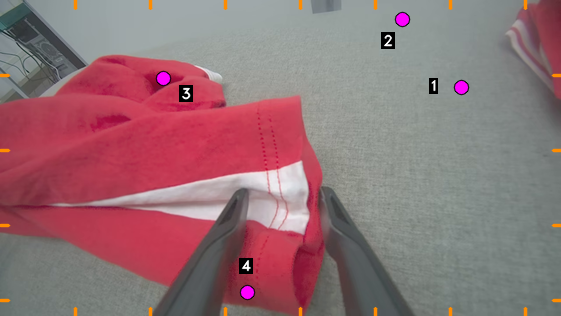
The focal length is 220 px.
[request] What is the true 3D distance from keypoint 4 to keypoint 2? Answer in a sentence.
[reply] The distance separating keypoint 4 and keypoint 2 is roughly 26.4 cm.
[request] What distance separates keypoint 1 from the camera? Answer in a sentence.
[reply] Keypoint 1 sits 13.7 cm from the camera.
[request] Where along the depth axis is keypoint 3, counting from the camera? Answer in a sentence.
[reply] In camera coordinates, keypoint 3 has a depth of 16.9 cm.
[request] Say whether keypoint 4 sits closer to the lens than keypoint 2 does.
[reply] Yes.
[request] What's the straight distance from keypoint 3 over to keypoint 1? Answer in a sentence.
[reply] From keypoint 3 to keypoint 1 it is 21.4 cm.
